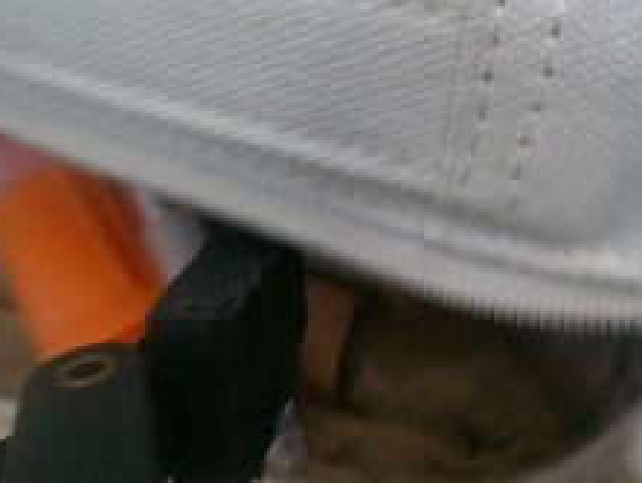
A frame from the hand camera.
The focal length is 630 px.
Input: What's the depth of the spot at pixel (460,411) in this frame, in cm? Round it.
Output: 12 cm
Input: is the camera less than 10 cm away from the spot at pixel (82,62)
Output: yes
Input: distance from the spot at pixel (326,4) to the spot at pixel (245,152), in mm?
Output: 18 mm
